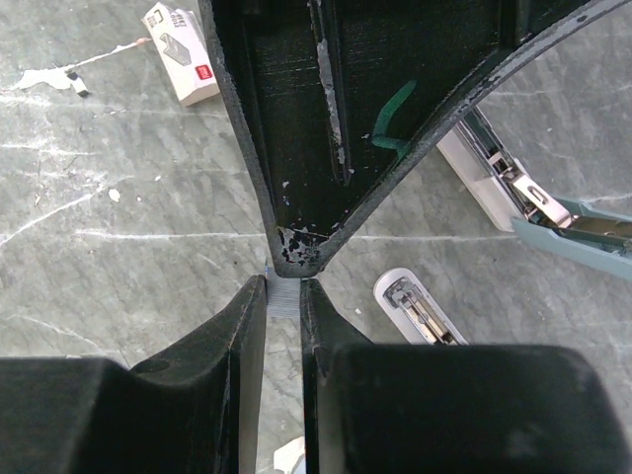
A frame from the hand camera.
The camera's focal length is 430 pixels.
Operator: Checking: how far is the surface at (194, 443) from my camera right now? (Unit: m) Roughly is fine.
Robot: 0.05 m
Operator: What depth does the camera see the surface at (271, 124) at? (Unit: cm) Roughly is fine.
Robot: 11 cm
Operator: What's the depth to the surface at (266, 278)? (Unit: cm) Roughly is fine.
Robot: 15 cm
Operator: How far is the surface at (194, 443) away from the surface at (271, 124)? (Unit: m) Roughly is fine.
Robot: 0.08 m
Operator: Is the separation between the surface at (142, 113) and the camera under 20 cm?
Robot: No
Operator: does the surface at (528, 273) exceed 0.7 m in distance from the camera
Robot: No
